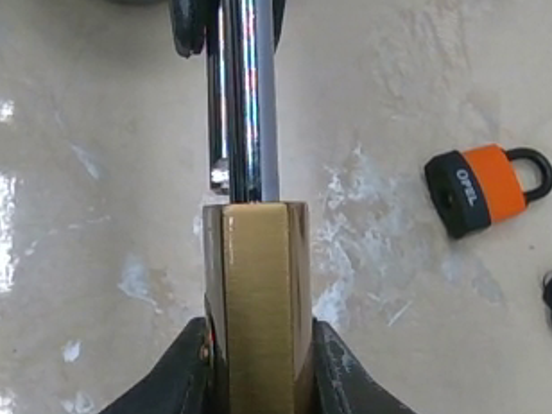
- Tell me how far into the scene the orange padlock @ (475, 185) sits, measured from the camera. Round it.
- 37 cm
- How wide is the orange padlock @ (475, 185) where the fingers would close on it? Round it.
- 4 cm
